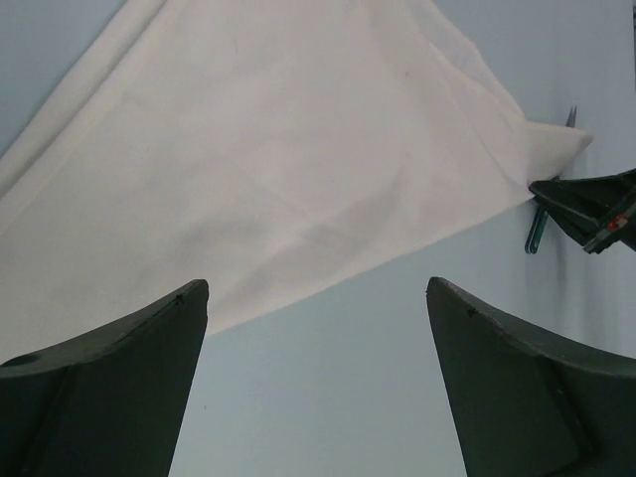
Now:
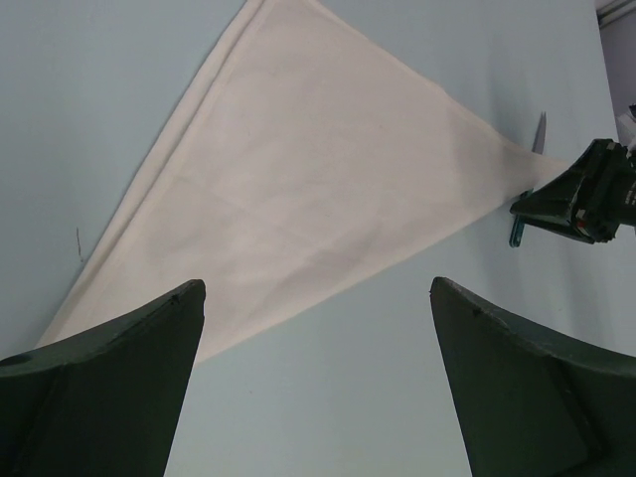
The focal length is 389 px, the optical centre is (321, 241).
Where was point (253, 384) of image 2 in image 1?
[214, 399]
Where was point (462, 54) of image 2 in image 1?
[500, 12]
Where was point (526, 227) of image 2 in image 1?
[546, 229]
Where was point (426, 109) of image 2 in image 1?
[457, 69]
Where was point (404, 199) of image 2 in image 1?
[424, 174]
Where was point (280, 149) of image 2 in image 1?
[279, 83]
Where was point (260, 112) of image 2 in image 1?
[257, 28]
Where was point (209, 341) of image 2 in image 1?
hidden
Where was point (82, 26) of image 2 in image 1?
out of view
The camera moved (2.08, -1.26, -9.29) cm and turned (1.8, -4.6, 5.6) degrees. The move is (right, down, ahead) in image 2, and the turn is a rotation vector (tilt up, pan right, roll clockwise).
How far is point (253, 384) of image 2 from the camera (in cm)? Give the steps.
In image 1: (214, 399)
Lens distortion: small
With the camera's turn undone = (214, 399) rotated by (-1.8, 4.6, -5.6) degrees = (262, 419)
Parallax in y = 419 - 384 = 35 px
Pixels from centre = 419 - 241 = 178 px
Depth = (focal length · move down - pixels from centre · move ahead) / parallax = (389 · (-1.26) - 178 · (-9.29)) / 35 = (-490.14 - (-1653.62)) / 35 = 1163.48 / 35 = 33.2 cm
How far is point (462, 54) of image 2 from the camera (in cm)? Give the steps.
In image 1: (500, 12)
Lens distortion: small
With the camera's turn undone = (500, 12) rotated by (-1.8, 4.6, -5.6) degrees = (512, 2)
Parallax in y = 2 - 54 = -52 px
Pixels from centre = 2 - 241 = -239 px
Depth = (focal length · move down - pixels from centre · move ahead) / parallax = (389 · (-1.26) - (-239) · (-9.29)) / (-52) = (-490.14 - 2220.31) / (-52) = -2710.45 / (-52) = 52.1 cm
